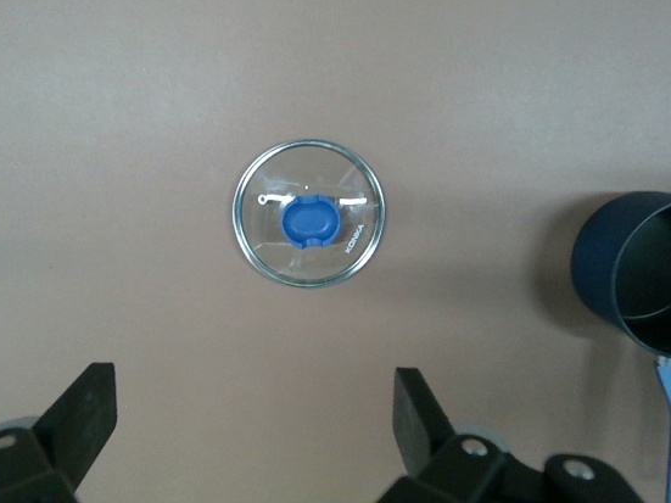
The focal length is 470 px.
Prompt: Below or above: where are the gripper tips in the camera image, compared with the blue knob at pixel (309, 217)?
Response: below

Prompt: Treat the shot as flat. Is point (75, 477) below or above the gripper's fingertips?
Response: below

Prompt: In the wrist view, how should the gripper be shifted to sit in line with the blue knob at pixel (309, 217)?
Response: 0.035 m right, then 0.032 m up

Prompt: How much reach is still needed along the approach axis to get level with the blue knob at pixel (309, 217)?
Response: 0.333 m

